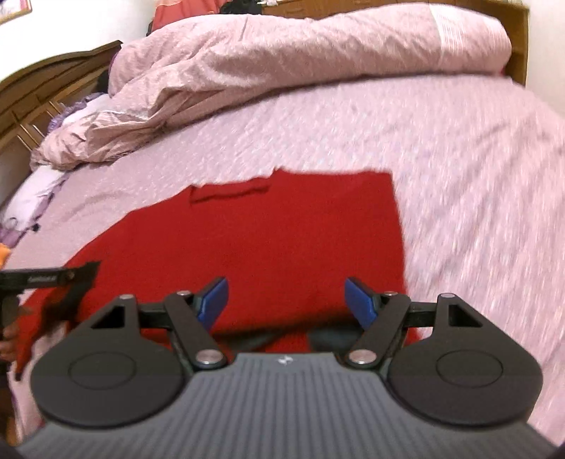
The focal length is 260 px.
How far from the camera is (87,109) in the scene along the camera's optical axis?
109.1 cm

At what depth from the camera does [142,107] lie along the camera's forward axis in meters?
0.609

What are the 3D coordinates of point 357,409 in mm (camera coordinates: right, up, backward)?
(14, -37, -39)

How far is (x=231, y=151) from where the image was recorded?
1.527 ft

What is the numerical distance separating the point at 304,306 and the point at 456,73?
703 millimetres

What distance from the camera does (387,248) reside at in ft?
0.700

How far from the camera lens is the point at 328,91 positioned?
21.68 inches

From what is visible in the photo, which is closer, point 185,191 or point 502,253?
point 502,253

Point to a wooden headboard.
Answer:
[53,85]

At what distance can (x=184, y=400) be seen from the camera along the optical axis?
0.132 ft

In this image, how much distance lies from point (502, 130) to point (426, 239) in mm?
293

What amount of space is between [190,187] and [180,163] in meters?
0.138

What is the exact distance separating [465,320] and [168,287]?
263mm

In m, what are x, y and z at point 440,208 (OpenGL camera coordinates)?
(0.167, 0.011, -0.250)

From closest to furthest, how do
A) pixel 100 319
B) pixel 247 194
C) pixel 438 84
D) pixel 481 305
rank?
pixel 100 319
pixel 481 305
pixel 247 194
pixel 438 84

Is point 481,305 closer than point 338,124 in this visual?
Yes

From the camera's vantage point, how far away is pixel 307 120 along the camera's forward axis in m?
0.474

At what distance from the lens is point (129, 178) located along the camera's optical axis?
0.522m

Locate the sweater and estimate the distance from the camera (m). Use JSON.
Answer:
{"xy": [268, 240], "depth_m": 0.267}
